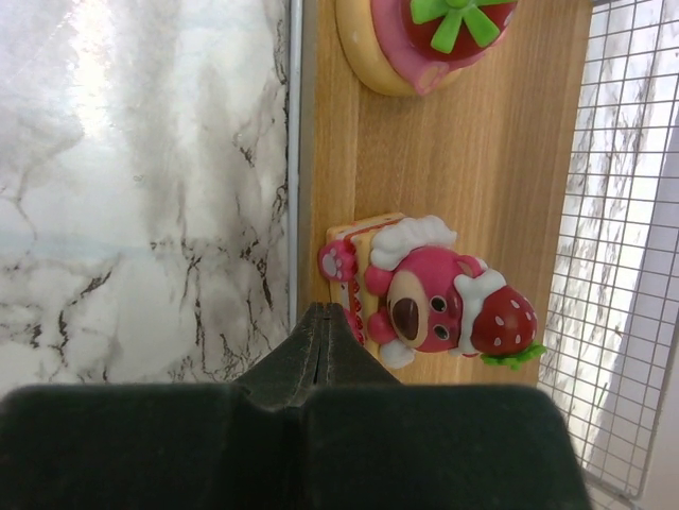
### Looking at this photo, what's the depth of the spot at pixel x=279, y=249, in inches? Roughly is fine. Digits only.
6

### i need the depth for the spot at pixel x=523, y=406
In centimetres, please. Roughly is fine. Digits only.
3

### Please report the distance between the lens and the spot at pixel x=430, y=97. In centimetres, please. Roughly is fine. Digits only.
18

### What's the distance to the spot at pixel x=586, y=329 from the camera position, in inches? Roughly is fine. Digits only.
14

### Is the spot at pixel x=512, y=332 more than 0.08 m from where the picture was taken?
yes

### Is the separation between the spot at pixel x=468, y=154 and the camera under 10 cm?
no

